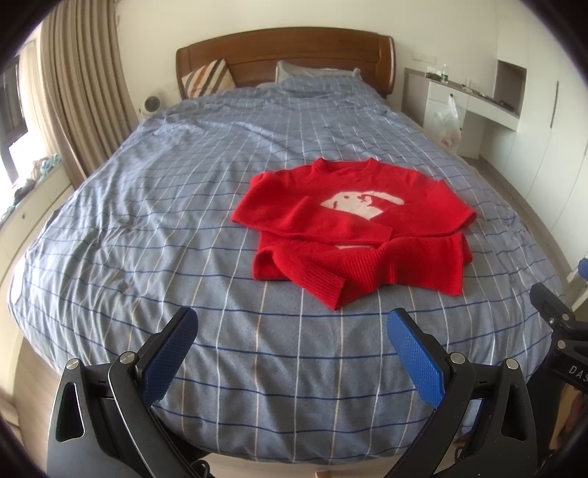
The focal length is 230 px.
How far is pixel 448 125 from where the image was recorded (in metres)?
1.264

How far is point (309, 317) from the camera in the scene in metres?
0.264

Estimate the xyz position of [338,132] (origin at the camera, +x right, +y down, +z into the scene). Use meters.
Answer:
(0.160, -0.377, 0.692)

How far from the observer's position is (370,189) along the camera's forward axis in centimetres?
44.3

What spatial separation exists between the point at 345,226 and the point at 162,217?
1.182ft

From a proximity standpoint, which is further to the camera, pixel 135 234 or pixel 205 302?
pixel 135 234

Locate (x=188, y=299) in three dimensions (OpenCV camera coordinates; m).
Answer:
(-0.142, 0.077, 0.286)

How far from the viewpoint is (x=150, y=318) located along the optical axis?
26.4 centimetres

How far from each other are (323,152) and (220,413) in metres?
0.597

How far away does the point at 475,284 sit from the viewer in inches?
10.78

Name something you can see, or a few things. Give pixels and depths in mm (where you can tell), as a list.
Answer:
- small red sweater [353, 228]: 345 mm
- wooden headboard [287, 48]
- blue checked bed [165, 221]: 409 mm

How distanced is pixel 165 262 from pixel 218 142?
535mm

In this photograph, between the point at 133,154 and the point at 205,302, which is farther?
the point at 133,154

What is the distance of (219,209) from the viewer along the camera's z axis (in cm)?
42.6

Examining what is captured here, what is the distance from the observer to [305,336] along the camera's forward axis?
0.248 m

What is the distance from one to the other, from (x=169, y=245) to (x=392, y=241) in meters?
0.357

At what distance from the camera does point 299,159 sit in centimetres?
54.9

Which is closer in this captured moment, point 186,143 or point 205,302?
point 205,302
